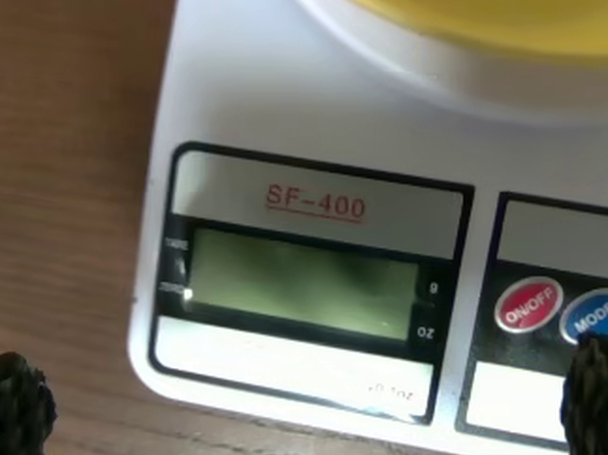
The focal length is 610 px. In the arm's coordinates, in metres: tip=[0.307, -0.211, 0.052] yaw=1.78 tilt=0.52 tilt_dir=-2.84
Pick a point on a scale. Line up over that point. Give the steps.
Scale: pixel (394, 241)
Spot straight below the gripper: (310, 331)
Error right in the image ≈ 0.019 m
Error up in the image ≈ 0.021 m
Image right, in the arm's axes = (cos(yaw), sin(yaw)) = (cos(1.78), sin(1.78)) = (-0.208, 0.978)
Image up, in the arm's axes = (-sin(yaw), cos(yaw)) = (-0.978, -0.208)
Move = error right × image right + error up × image up = 0.019 × (-0.208, 0.978) + 0.021 × (-0.978, -0.208) = (-0.024, 0.014) m
Goal = tip + move = (0.307, -0.211) + (-0.024, 0.014) = (0.283, -0.197) m
Length of the move = √((-0.024)² + 0.014²) = 0.028 m
Lined up before the move (within 0.02 m)? 0.028 ≥ 0.02, so no
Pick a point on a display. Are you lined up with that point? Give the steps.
Display: pixel (326, 288)
Spot straight below the gripper: (310, 331)
Error right in the image ≈ 0.003 m
Error up in the image ≈ 0.011 m
Image right, in the arm's axes = (cos(yaw), sin(yaw)) = (cos(1.78), sin(1.78)) = (-0.208, 0.978)
Image up, in the arm's axes = (-sin(yaw), cos(yaw)) = (-0.978, -0.208)
Move = error right × image right + error up × image up = 0.003 × (-0.208, 0.978) + 0.011 × (-0.978, -0.208) = (-0.011, 0.001) m
Goal = tip + move = (0.307, -0.211) + (-0.011, 0.001) = (0.296, -0.210) m
Length of the move = √((-0.011)² + 0.001²) = 0.011 m
Lined up (within 0.02 m)? 0.011 < 0.02, so yes
